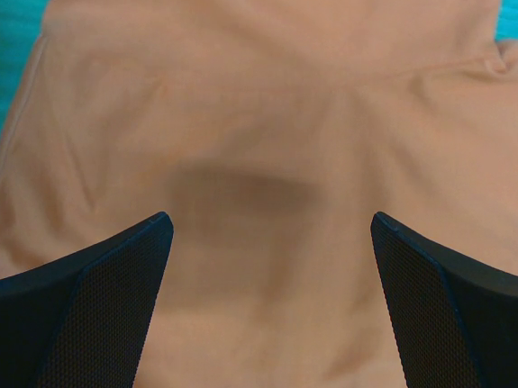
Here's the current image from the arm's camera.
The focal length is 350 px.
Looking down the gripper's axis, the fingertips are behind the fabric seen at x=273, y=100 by 61 millimetres.
